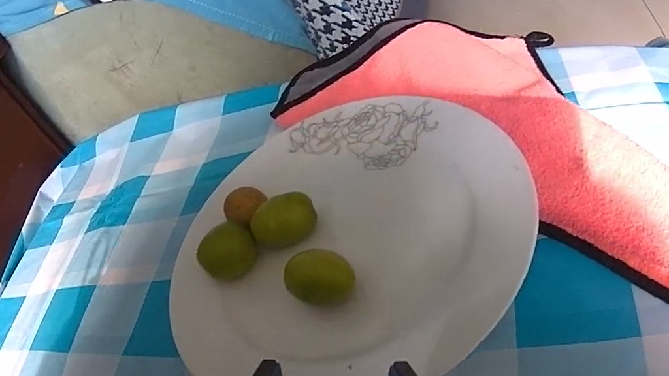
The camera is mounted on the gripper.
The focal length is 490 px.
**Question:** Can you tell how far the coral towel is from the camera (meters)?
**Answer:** That's 0.187 metres.

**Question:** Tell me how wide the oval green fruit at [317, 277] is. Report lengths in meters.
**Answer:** 0.035 metres wide.

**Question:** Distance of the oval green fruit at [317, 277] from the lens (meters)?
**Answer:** Depth: 0.223 metres.

